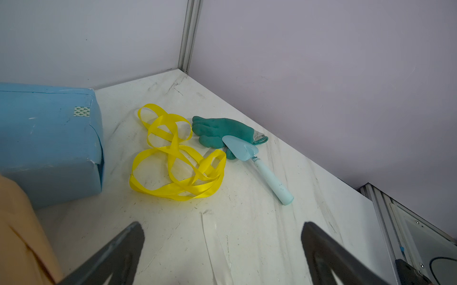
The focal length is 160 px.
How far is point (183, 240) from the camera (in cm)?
22.6
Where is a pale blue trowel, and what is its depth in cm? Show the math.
Position in the image: (245, 151)
Edges: (229, 135), (293, 198)
Apparent size = sqrt((293 - 229)**2 + (198 - 135)**2) = 90 px
True size ~ 19.3 cm
Distance from the camera = focal length * true size / apparent size = 160 * 19.3 / 90 = 34.3 cm
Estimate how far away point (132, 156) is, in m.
0.281
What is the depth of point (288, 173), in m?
0.407
